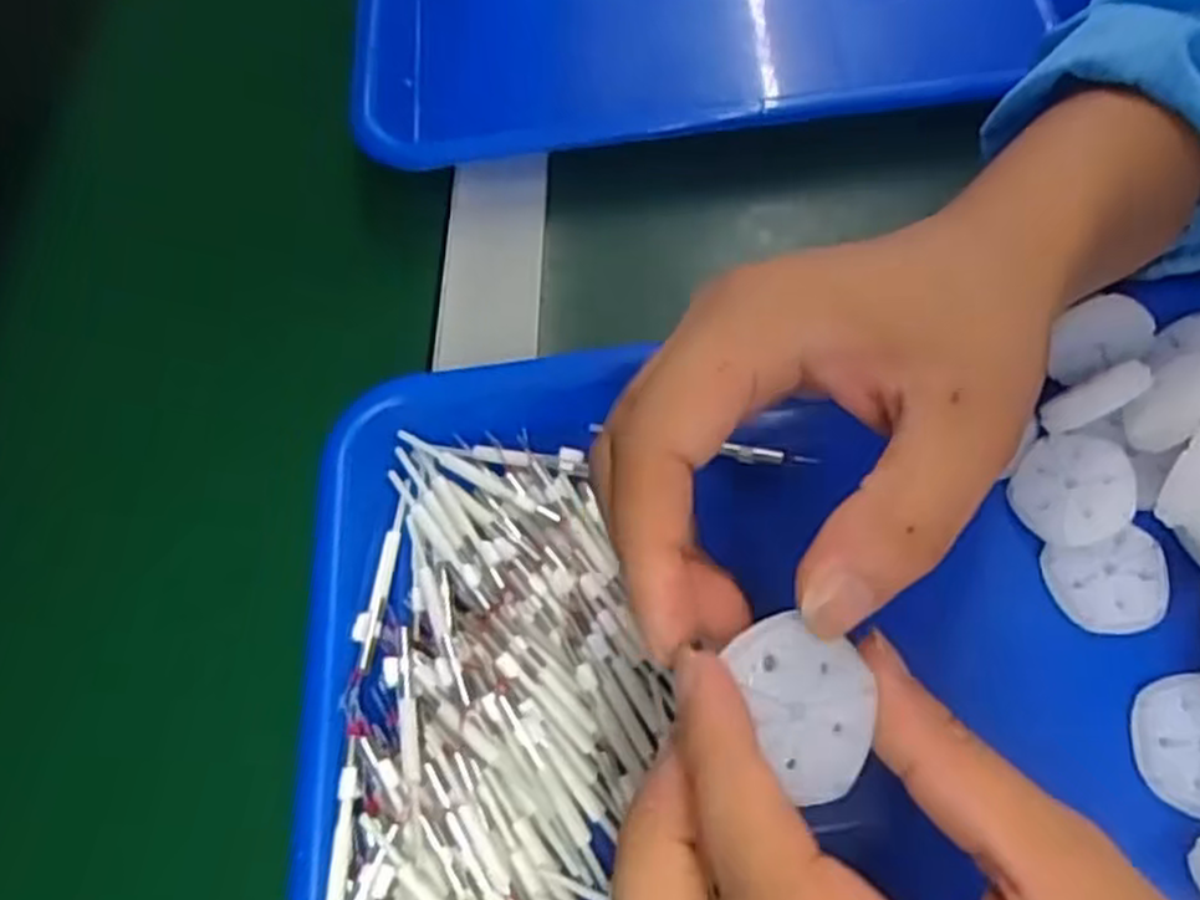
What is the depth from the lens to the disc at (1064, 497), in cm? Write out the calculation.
Opposite edges: (1006, 489), (1138, 489)
Real size across the view ≈ 4.3 cm
Size in the image = 1138 − 1006 = 132 px
Focal length ≈ 930 px
Depth = focal length × real size / size in the image = 930 × 4.3 / 132 = 30.3 cm
